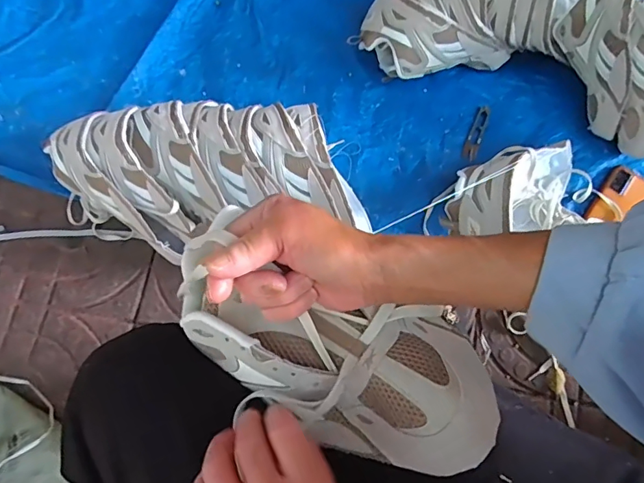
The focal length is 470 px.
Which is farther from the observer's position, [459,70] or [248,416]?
[459,70]

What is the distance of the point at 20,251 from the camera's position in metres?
0.708

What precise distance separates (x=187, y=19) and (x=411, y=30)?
15.39 inches

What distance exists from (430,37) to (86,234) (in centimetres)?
58.9

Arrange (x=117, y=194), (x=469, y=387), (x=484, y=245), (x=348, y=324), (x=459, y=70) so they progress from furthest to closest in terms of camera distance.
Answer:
1. (x=459, y=70)
2. (x=117, y=194)
3. (x=348, y=324)
4. (x=469, y=387)
5. (x=484, y=245)

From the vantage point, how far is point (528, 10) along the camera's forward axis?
0.648 metres

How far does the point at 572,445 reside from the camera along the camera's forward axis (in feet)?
1.168

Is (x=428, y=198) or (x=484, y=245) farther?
(x=428, y=198)

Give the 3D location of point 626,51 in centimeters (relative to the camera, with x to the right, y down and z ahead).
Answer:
(42.2, -26.2, 62.7)

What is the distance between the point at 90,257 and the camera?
2.344 feet

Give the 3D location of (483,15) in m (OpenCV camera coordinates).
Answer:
(0.234, -0.325, 0.663)

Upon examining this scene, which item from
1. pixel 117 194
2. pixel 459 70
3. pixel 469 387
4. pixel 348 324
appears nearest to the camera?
pixel 469 387

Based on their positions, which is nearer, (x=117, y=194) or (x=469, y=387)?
(x=469, y=387)

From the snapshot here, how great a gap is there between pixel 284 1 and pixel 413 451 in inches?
30.37

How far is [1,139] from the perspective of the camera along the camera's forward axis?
74.9cm

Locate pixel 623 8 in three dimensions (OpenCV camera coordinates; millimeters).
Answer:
(402, -310, 605)

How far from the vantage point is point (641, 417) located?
0.267 m

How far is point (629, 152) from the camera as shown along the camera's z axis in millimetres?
724

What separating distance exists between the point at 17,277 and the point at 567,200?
84.6cm

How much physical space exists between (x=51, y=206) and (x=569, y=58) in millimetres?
823

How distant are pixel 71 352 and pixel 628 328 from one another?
0.690 m

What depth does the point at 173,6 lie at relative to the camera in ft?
2.677

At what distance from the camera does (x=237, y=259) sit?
0.254 metres
